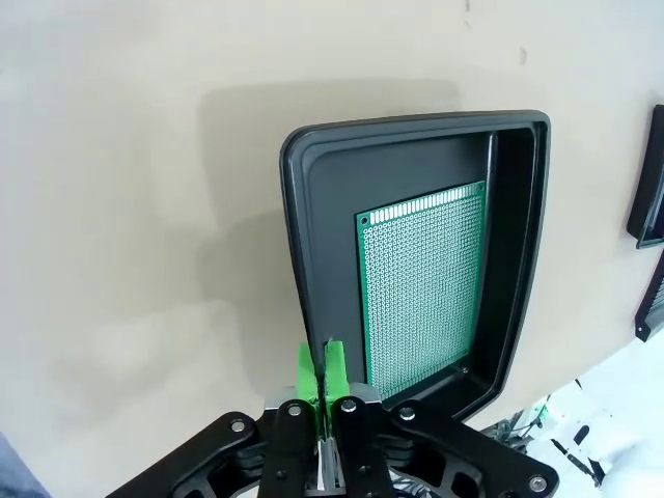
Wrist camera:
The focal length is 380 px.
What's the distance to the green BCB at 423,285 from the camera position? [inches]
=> approximately 7.1 inches
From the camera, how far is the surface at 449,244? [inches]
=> approximately 7.0 inches
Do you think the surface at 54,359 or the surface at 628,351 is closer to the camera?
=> the surface at 54,359
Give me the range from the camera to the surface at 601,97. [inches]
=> approximately 9.8 inches
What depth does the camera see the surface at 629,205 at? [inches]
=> approximately 13.4 inches
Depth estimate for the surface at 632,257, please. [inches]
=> approximately 16.0 inches
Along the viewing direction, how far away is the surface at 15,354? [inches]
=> approximately 6.2 inches
